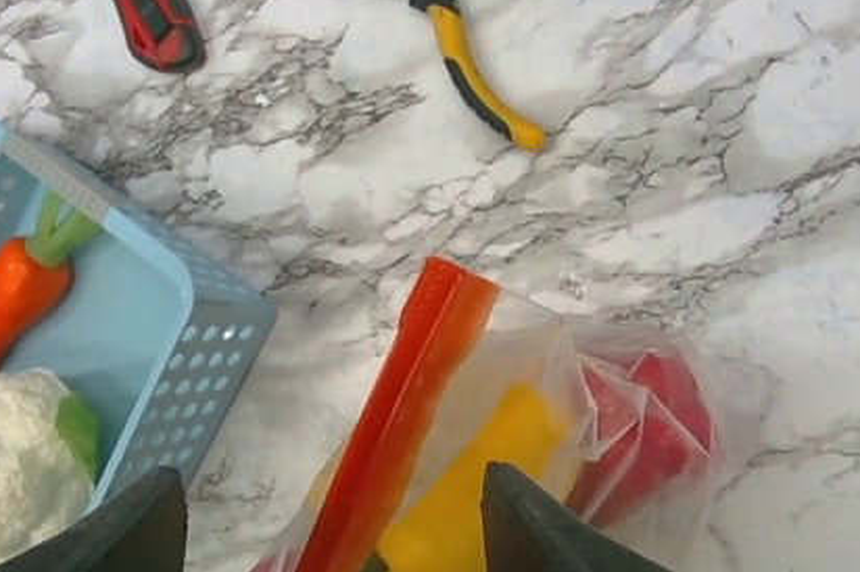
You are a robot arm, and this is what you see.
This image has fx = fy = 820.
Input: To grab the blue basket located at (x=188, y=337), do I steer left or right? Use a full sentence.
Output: Relative to the end effector, the blue basket located at (x=188, y=337) falls on the left.
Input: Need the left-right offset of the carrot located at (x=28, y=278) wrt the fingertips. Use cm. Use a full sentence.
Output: The horizontal offset in the image from the tool tip to the carrot located at (x=28, y=278) is 18.1 centimeters to the left.
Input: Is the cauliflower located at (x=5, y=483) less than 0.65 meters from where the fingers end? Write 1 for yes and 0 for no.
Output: 1
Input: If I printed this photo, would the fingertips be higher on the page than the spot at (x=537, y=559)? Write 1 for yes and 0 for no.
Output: 1.
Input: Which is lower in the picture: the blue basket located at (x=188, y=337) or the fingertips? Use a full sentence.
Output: In the picture, the fingertips appear lower than the blue basket located at (x=188, y=337).
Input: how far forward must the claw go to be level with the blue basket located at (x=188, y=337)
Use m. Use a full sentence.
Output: To be level with the blue basket located at (x=188, y=337), the gripper must still advance 0.167 meters.
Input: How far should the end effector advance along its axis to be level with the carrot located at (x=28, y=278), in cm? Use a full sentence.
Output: Projected onto the approach axis, the distance from the fingertips to the carrot located at (x=28, y=278) comes to 25.9 centimeters.
